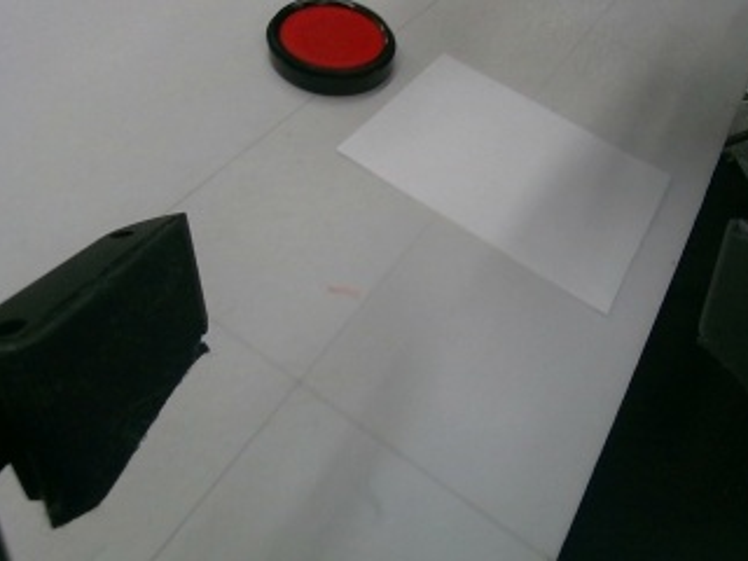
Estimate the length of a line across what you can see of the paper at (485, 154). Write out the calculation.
Physical span ~ 14.7 cm
Edge pixels: (393, 99), (636, 244)
Span in pixels = sqrt((636 - 393)**2 + (244 - 99)**2) = 283 px
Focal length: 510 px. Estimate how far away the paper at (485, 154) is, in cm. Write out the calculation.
Distance from the camera = focal length * physical span / span in pixels = 510 * 14.7 / 283 = 26.5 cm
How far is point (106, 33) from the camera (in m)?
0.265
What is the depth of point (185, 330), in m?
0.082
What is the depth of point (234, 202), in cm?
22.4
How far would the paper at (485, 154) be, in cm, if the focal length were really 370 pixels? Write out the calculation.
Distance from the camera = focal length * physical span / span in pixels = 370 * 14.7 / 283 = 19.2 cm
